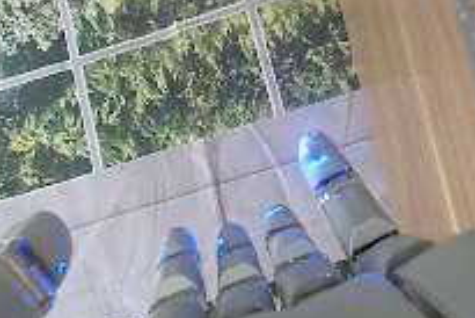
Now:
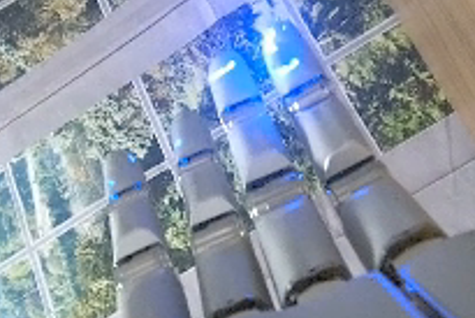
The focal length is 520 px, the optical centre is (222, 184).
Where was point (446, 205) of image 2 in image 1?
hidden
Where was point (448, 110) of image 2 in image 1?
[355, 85]
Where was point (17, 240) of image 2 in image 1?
out of view
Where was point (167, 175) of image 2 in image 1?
[69, 76]
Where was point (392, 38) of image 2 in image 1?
out of view
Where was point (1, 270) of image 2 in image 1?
out of view
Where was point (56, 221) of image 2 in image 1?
out of view
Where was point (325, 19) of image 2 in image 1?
out of view
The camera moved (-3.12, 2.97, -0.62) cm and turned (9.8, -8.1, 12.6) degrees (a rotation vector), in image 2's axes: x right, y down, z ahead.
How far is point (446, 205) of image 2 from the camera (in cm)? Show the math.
Same point in image 1: hidden, so can't triangulate
Depth by eye: about 49.6 cm
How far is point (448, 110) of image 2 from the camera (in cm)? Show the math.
Same point in image 1: (355, 85)
Lens distortion: small, but non-square pixels can throw off triangulation
Depth by eye: about 51.6 cm
